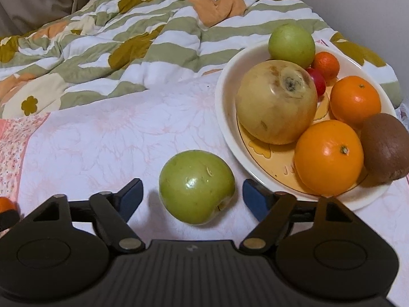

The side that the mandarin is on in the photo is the right.
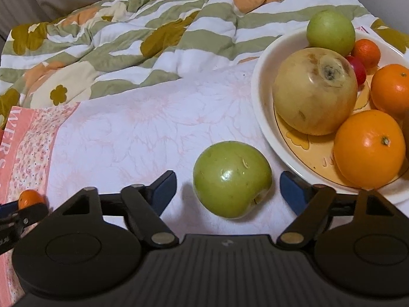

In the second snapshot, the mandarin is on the right.
